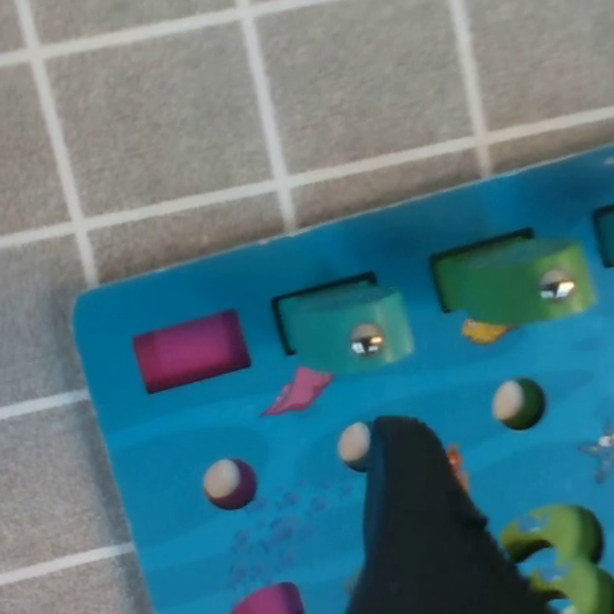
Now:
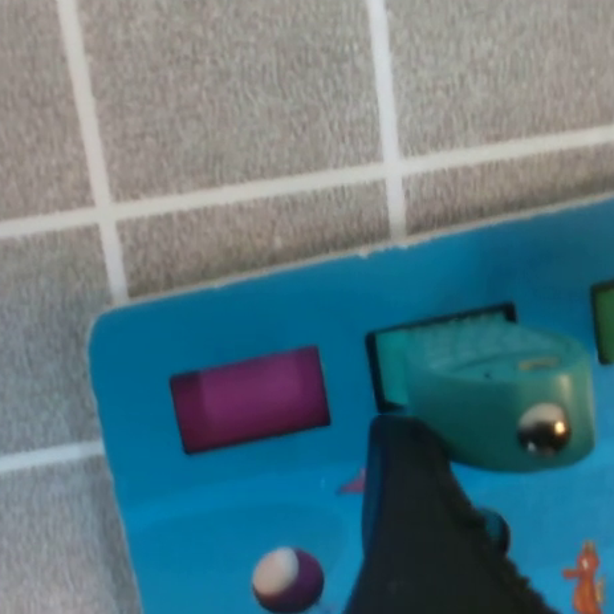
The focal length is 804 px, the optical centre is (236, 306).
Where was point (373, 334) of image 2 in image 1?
[276, 299]
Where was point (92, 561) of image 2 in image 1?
[84, 479]
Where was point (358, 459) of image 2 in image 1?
[270, 390]
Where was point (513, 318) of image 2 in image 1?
[375, 282]
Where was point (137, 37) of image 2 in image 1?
[93, 104]
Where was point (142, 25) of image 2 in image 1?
[97, 96]
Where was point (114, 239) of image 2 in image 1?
[87, 243]
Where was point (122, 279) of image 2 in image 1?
[94, 271]
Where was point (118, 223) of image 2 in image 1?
[89, 232]
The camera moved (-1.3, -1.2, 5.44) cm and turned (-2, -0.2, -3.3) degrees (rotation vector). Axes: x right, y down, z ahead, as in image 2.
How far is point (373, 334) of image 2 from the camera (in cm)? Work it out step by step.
Match in image 1: (276, 299)
Lens distortion: small
Without the rotation = (276, 299) rotated by (2, 0.2, 3.3) degrees = (280, 273)
Parallax in x = 280 - 373 = -93 px
Pixels from centre = 280 - 236 = 44 px
Depth = (focal length * move right - pixels from centre * move ahead) / parallax = (804 * (-1.3) - 44 * 5.44) / (-93) = (-1045.2 - 239.36) / (-93) = -1284.56 / (-93) = 13.8 cm
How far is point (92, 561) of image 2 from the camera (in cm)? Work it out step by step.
Match in image 1: (84, 479)
Lens distortion: small
Without the rotation = (84, 479) rotated by (2, 0.2, 3.3) degrees = (79, 441)
Parallax in y = 441 - 561 = -120 px
Pixels from centre = 441 - 306 = 135 px
Depth = (focal length * move down - pixels from centre * move ahead) / parallax = (804 * (-1.2) - 135 * 5.44) / (-120) = (-964.8 - 734.4) / (-120) = -1699.2 / (-120) = 14.2 cm
